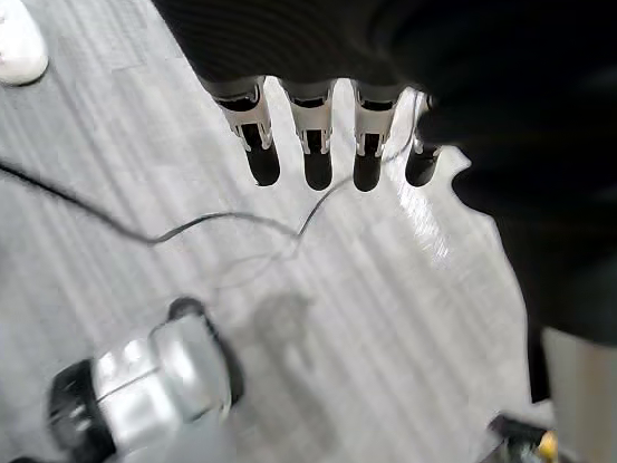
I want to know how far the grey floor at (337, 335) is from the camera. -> 57.4 cm
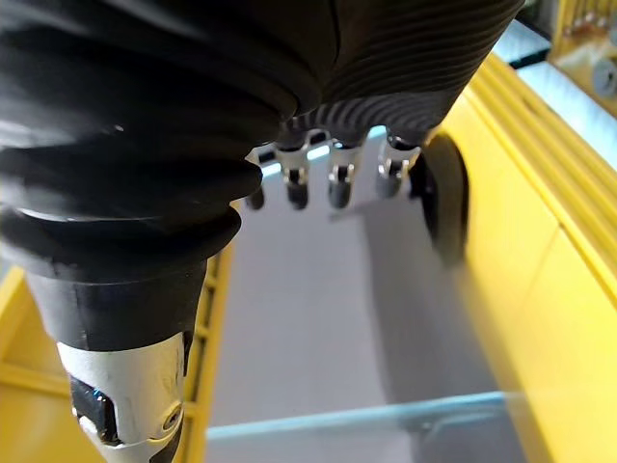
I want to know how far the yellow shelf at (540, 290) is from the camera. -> 24.5 cm
